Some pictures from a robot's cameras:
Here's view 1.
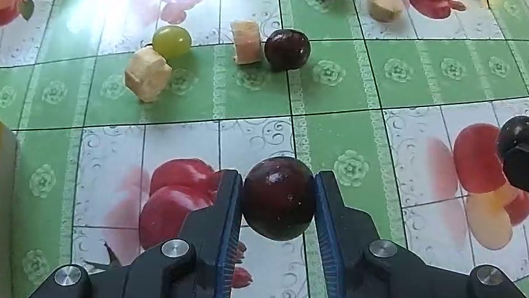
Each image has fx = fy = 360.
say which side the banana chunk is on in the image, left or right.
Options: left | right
left

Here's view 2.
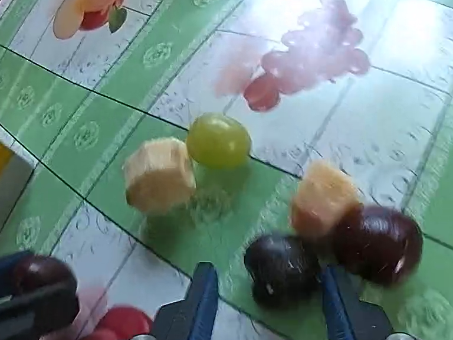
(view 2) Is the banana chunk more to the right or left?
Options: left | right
right

